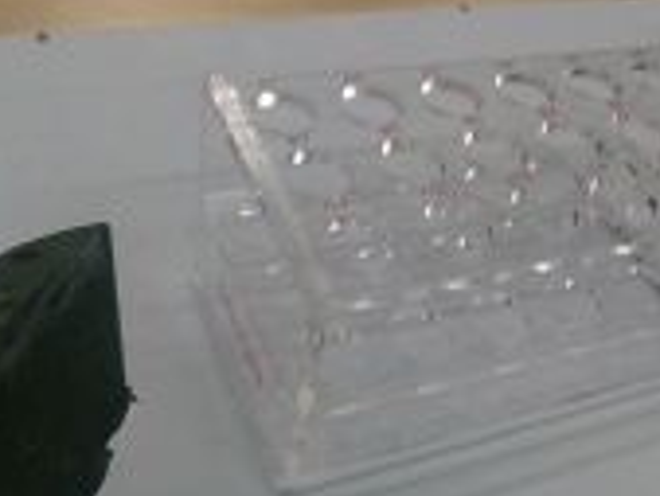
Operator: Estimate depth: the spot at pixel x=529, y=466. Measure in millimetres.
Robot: Roughly 229 millimetres.
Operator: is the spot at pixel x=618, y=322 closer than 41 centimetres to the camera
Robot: yes
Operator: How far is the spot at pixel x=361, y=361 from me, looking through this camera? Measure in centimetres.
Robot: 22.3 centimetres or so.
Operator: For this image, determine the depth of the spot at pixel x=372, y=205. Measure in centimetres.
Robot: Maybe 18.9 centimetres.
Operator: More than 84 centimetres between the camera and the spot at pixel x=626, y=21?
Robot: no
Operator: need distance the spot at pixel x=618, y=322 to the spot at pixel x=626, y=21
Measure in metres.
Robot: Estimated: 0.263 metres.
